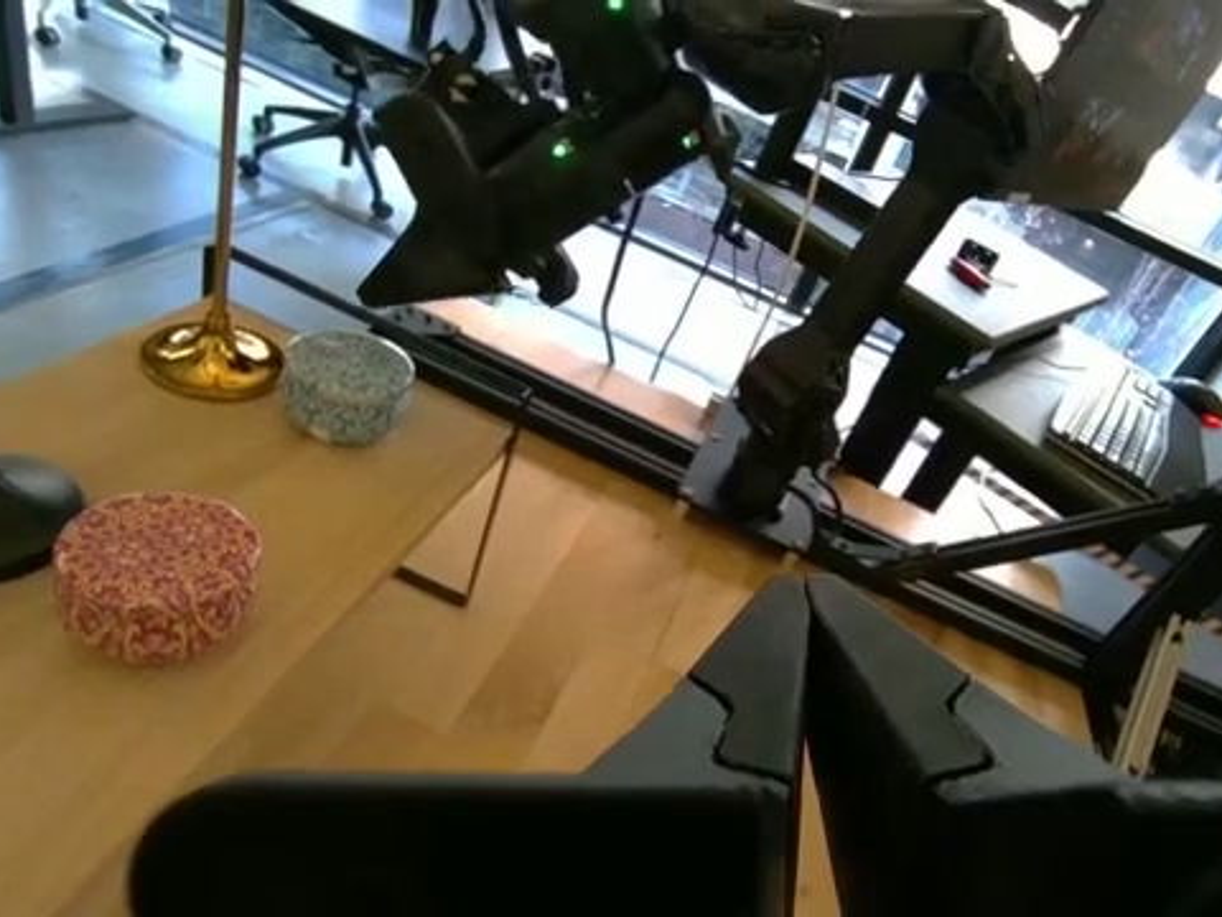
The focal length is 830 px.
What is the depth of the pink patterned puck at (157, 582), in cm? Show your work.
Physical size ≈ 6.2 cm
Endpoints: (157, 495), (157, 663)
Size in pixels = 663 − 495 = 168 px
Depth = focal length × physical size / size in pixels = 830 × 6.2 / 168 = 30.6 cm
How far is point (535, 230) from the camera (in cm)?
42.2
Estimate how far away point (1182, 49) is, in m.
1.07
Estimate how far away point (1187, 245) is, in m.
3.22
